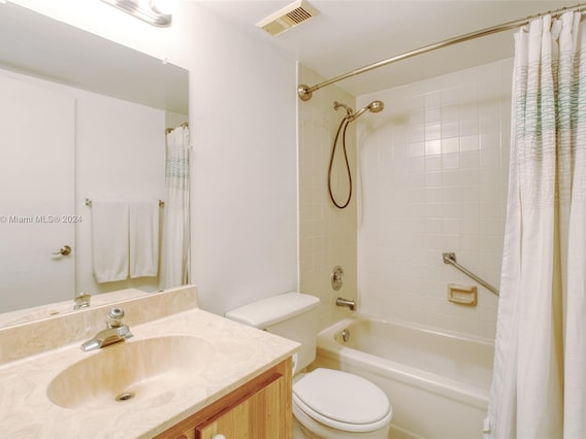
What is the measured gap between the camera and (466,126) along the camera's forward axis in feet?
6.95

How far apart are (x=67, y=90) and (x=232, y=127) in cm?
68

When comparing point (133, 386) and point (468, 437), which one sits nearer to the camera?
point (133, 386)

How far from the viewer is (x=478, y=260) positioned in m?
2.09

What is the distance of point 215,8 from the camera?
134cm

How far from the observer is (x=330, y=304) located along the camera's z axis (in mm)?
2165

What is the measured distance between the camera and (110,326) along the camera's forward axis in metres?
0.94

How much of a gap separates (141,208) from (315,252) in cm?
118

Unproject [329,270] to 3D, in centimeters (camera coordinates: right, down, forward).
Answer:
(26, 37, 218)

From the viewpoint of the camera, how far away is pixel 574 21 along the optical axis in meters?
1.21

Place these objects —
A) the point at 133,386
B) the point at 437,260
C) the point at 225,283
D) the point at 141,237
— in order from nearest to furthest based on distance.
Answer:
1. the point at 133,386
2. the point at 141,237
3. the point at 225,283
4. the point at 437,260

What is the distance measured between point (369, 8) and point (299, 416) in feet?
6.12

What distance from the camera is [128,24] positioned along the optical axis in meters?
1.08

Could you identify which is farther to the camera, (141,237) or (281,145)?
(281,145)

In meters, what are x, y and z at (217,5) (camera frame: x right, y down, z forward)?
(-0.34, -0.95, 1.32)

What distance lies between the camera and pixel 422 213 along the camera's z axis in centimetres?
229

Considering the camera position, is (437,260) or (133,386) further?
(437,260)

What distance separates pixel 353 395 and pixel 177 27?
1763mm

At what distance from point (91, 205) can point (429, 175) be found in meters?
2.12

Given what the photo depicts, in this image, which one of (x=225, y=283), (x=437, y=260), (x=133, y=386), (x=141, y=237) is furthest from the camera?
(x=437, y=260)

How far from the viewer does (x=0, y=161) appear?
80 cm

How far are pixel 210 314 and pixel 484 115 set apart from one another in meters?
2.10

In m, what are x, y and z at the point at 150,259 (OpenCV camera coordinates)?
(-0.57, 0.16, 1.17)
